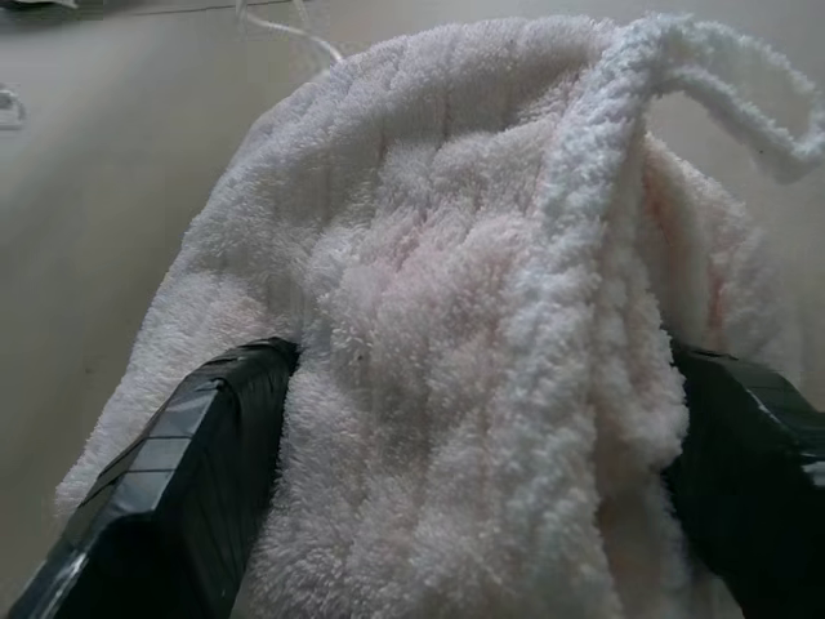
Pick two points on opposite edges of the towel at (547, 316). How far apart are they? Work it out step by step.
Real size ≈ 12.4 cm
Edge pixels: (146, 315), (790, 317)
Apparent size = √((790 - 146)² + (317 - 315)²) = 644 px
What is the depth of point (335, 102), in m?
0.11
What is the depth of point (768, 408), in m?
0.06
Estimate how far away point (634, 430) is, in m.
0.06
